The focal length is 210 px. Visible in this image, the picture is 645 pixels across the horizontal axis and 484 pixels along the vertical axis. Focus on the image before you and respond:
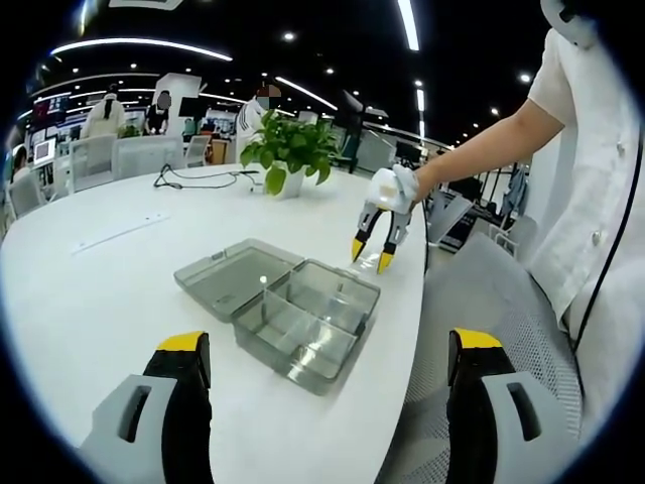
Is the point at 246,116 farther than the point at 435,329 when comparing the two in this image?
Yes

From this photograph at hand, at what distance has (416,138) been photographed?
4.872 meters

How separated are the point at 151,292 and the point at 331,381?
258 millimetres

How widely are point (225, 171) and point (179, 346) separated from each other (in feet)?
3.556

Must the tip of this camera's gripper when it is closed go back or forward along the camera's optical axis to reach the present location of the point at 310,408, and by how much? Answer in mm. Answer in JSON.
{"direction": "forward", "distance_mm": 36}

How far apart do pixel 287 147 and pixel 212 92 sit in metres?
5.231

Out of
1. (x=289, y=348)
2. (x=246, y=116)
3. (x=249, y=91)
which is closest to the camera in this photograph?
(x=289, y=348)

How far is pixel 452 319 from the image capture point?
0.262m

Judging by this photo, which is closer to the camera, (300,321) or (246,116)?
(300,321)

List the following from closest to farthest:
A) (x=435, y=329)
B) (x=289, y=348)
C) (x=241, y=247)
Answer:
(x=289, y=348) → (x=435, y=329) → (x=241, y=247)

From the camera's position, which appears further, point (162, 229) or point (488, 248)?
point (162, 229)

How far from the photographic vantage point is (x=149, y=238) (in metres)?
0.316

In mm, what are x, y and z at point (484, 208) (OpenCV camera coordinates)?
(2443, -505, 2612)

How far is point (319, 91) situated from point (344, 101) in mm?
3432

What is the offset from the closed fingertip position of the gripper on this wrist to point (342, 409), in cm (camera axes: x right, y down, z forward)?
(1.1, 10.3, 4.0)

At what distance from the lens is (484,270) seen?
267 millimetres

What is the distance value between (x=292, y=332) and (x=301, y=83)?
5392 mm

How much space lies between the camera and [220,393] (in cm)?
13.9

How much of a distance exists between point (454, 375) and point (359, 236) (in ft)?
1.114

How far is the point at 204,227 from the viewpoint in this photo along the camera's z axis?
411mm

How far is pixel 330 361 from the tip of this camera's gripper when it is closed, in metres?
0.119

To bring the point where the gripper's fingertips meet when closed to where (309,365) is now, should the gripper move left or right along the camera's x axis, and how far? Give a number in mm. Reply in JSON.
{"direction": "left", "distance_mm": 22}

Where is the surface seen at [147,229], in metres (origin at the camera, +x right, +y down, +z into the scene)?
(-0.392, -0.025, 0.341)

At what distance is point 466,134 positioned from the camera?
4.106 metres

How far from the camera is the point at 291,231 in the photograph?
0.492 m

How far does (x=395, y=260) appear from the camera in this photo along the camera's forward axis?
47.3 cm

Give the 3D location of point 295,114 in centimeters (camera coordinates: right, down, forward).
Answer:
(-81.5, -330.0, 481.5)
